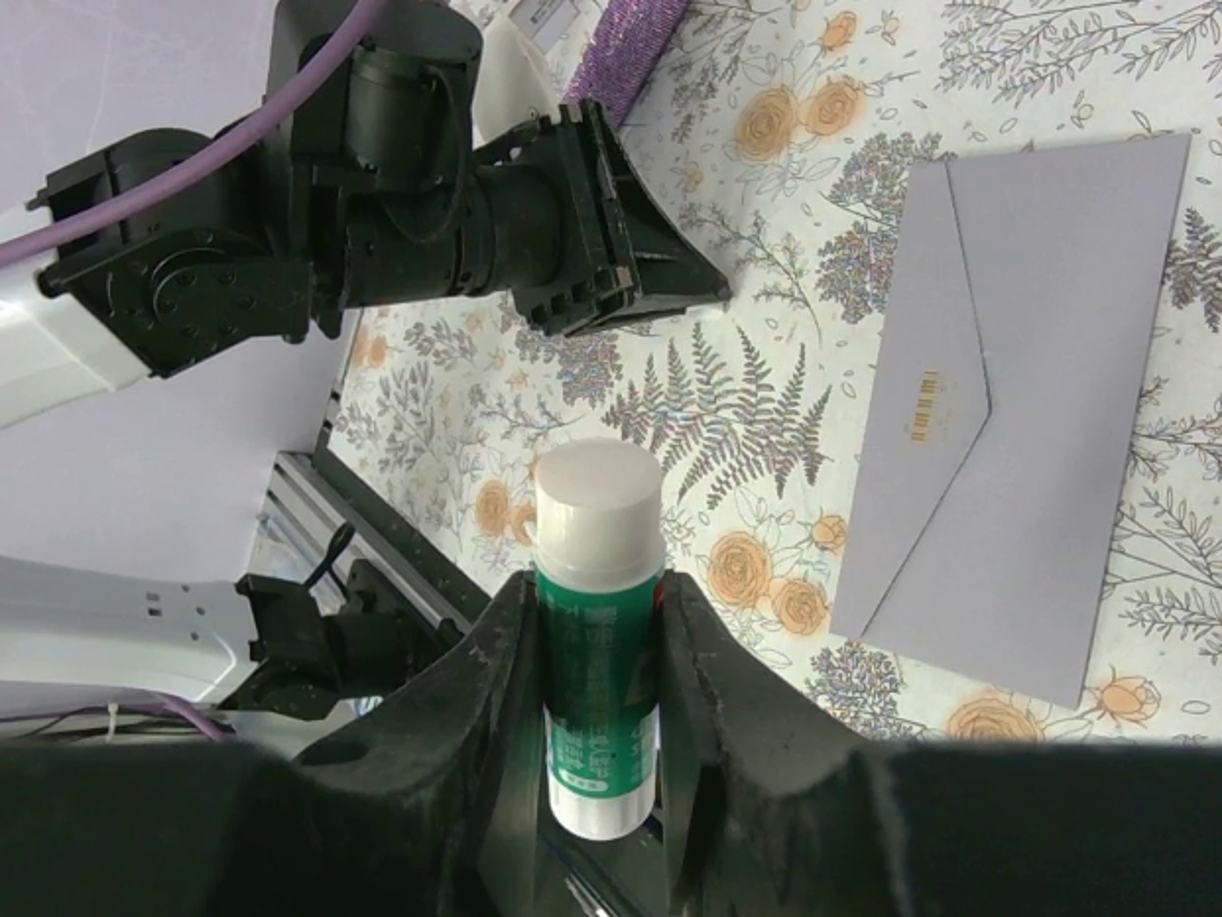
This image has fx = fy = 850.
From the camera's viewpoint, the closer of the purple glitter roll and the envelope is the envelope.
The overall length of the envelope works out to 0.22 m.
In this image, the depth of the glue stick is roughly 0.11 m.
